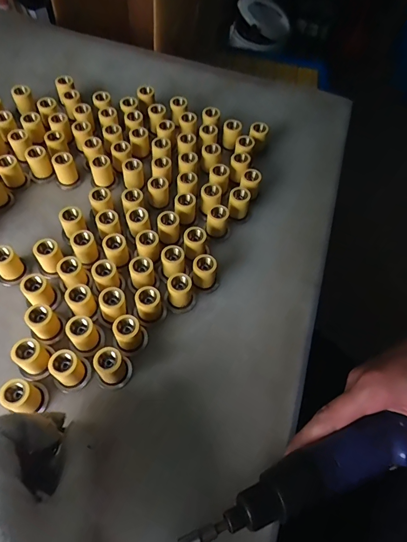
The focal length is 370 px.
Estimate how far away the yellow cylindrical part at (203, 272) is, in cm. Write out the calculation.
Edge pixels: (204, 254), (204, 290)
Real size: about 3.5 cm
Size in the image = 290 - 254 = 36 px
Distance = focal length * real size / size in the image = 370 * 3.5 / 36 = 36.0 cm
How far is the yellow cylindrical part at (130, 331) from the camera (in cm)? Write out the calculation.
Edge pixels: (128, 314), (128, 352)
Real size: about 3.3 cm
Size in the image = 352 - 314 = 38 px
Distance = focal length * real size / size in the image = 370 * 3.3 / 38 = 32.1 cm
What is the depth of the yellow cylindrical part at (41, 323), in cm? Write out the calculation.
Edge pixels: (31, 306), (56, 338)
Real size: about 3.5 cm
Size in the image = sqrt((56 - 31)^2 + (338 - 306)^2) = 41 px
Distance = focal length * real size / size in the image = 370 * 3.5 / 41 = 31.6 cm
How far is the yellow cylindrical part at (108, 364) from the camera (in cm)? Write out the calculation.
Edge pixels: (110, 346), (110, 385)
Real size: about 3.2 cm
Size in the image = 385 - 346 = 39 px
Distance = focal length * real size / size in the image = 370 * 3.2 / 39 = 30.4 cm
